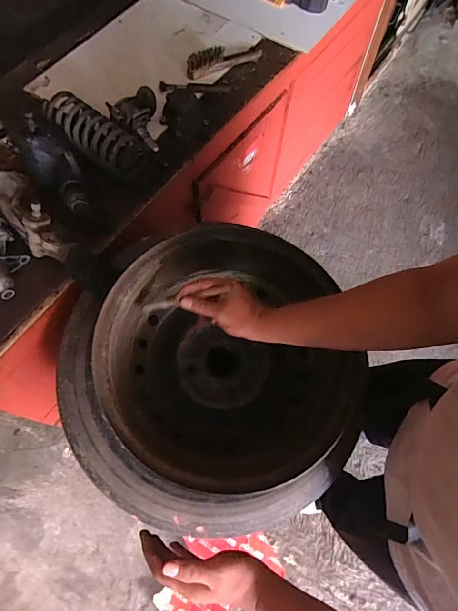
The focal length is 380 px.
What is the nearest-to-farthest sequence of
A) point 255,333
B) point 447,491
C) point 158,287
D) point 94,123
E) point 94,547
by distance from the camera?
1. point 447,491
2. point 255,333
3. point 158,287
4. point 94,123
5. point 94,547

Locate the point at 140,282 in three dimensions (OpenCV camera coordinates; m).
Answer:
(-0.134, -0.034, 0.577)

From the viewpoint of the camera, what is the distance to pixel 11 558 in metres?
1.182

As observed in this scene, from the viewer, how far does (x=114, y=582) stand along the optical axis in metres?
1.172

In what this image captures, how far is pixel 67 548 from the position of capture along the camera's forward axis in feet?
3.917

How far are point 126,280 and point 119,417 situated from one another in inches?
7.61

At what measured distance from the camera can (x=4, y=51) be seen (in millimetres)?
900

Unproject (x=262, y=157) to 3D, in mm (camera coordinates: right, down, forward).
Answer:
(106, -469, 1201)

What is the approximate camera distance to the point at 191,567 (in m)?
0.395

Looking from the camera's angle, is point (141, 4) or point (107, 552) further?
point (107, 552)

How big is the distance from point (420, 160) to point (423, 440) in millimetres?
1694

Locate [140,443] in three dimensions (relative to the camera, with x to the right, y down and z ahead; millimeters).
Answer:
(-117, 182, 501)

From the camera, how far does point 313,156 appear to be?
1708mm

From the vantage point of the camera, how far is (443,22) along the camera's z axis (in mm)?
2013

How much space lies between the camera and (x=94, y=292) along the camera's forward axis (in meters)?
0.689

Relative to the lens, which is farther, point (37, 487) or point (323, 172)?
point (323, 172)

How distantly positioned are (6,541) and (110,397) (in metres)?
1.064

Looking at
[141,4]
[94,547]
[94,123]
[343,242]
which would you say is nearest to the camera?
[94,123]

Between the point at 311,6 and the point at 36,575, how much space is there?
1858 millimetres

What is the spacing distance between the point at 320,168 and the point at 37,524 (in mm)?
1731

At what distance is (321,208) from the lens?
1.611m

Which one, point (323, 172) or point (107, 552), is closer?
point (107, 552)

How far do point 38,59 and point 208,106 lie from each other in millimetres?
453
